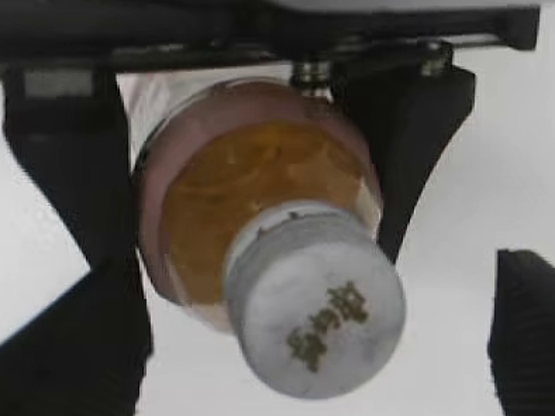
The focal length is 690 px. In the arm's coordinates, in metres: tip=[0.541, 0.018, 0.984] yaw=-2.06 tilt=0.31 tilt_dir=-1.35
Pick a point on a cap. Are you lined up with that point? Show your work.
Cap: at (314, 317)
Spot straight below the gripper: (323, 305)
Error right in the picture ≈ -0.005 m
Error up in the picture ≈ 0.004 m
Picture right, in the arm's axes = (cos(yaw), sin(yaw)) = (cos(-2.06), sin(-2.06)) = (-0.470, -0.883)
Picture up, in the arm's axes = (-sin(yaw), cos(yaw)) = (0.883, -0.470)
Move = error right · picture right + error up · picture up = -0.005 · (-0.470, -0.883) + 0.004 · (0.883, -0.470) = (0.006, 0.003) m
Goal = tip + move = (0.541, 0.018) + (0.006, 0.003) = (0.547, 0.021) m
Distance to move = √(0.006² + 0.003²) = 0.007 m
Lined up (within 0.02 m)? 0.007 < 0.02, so yes
